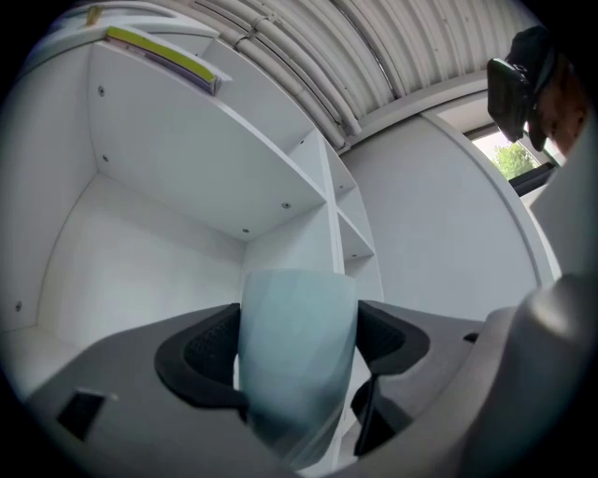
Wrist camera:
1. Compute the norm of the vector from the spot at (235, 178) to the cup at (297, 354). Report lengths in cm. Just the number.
20.1
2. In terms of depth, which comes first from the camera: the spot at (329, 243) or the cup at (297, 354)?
cup at (297, 354)
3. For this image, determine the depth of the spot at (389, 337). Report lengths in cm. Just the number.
6.1
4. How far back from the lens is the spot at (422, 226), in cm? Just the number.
62.0
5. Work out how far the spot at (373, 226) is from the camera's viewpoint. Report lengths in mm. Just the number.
806
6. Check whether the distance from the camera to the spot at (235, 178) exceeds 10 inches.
no
